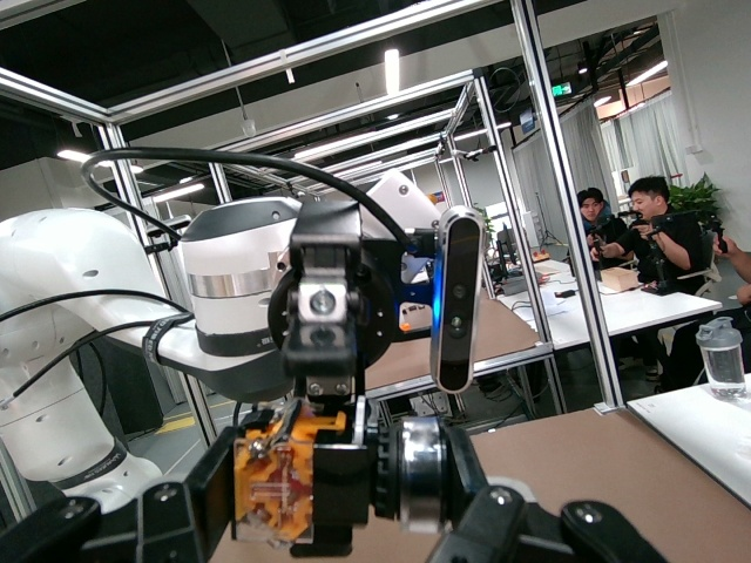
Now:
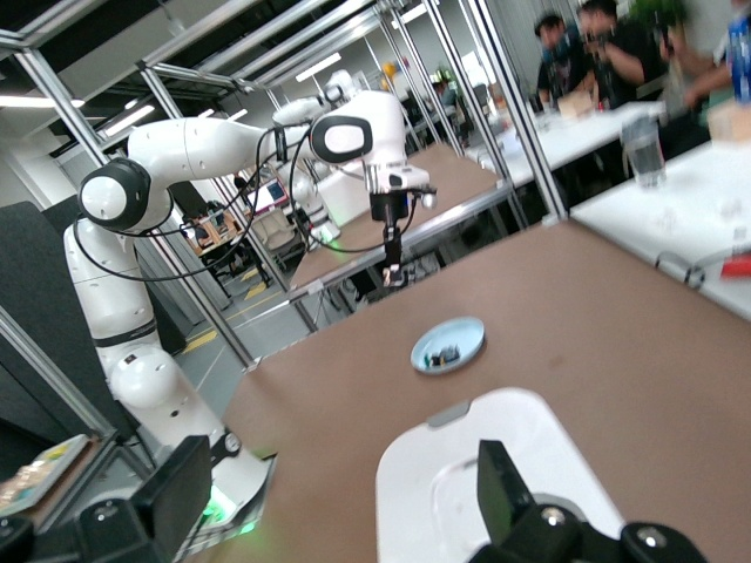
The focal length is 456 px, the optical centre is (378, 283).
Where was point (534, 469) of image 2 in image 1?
out of view
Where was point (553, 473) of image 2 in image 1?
out of view
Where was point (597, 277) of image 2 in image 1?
[679, 509]
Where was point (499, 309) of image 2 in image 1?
hidden
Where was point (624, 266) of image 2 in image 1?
[715, 504]
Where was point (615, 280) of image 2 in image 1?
[706, 523]
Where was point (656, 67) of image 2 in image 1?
[701, 261]
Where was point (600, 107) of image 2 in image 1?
[647, 289]
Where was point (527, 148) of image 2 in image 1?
[591, 325]
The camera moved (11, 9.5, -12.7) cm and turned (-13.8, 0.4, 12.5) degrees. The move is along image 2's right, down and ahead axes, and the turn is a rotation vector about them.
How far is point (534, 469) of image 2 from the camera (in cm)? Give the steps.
Same point in image 1: out of view, so can't triangulate
Depth by eye: about 49.2 cm
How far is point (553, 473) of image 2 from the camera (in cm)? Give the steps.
Same point in image 1: out of view, so can't triangulate
Depth by eye: about 47.6 cm
